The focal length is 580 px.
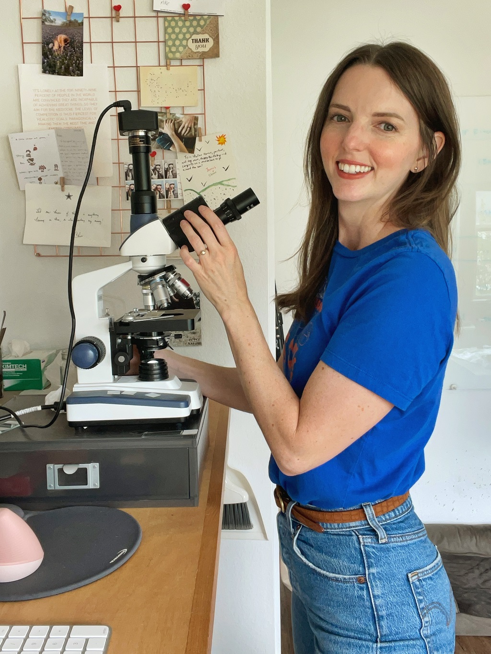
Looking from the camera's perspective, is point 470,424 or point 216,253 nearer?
point 216,253

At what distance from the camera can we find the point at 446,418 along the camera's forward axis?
273 centimetres

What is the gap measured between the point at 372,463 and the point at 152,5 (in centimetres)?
130

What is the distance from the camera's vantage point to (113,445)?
987 mm

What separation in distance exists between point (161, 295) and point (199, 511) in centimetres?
40

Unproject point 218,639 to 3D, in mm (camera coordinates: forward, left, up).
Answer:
(1766, 83, -956)

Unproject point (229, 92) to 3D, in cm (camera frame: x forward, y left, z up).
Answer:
(155, 4, 63)

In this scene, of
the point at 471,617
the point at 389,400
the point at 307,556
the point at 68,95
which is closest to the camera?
the point at 389,400

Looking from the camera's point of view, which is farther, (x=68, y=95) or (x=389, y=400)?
(x=68, y=95)

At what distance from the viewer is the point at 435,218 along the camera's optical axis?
103 cm

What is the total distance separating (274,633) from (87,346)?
1205 mm

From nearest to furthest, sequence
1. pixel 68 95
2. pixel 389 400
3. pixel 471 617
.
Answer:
pixel 389 400 → pixel 68 95 → pixel 471 617

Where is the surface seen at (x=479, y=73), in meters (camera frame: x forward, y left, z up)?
(2.53, -1.02, 1.11)

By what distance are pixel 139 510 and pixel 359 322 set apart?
50cm

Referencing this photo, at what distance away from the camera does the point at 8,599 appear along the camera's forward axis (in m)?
0.74

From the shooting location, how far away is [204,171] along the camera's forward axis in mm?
1569

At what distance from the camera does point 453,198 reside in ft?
3.94

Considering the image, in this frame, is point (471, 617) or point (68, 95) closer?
point (68, 95)

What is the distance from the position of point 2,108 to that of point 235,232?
702 millimetres

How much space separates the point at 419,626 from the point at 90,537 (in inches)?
20.9

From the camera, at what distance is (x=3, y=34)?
152 cm

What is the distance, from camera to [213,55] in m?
1.53

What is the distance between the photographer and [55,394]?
1227 millimetres
